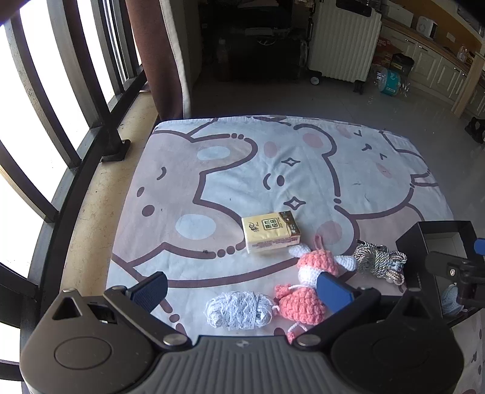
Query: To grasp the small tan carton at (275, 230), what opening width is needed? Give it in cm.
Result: 7.4 centimeters.
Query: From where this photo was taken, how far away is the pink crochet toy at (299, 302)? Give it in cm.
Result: 24.6 centimeters.
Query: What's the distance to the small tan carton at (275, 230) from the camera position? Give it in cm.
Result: 30.4 centimeters.
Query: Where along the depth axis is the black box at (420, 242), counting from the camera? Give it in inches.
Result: 10.5 inches.
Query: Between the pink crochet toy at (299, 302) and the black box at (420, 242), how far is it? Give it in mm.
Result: 217 millimeters.
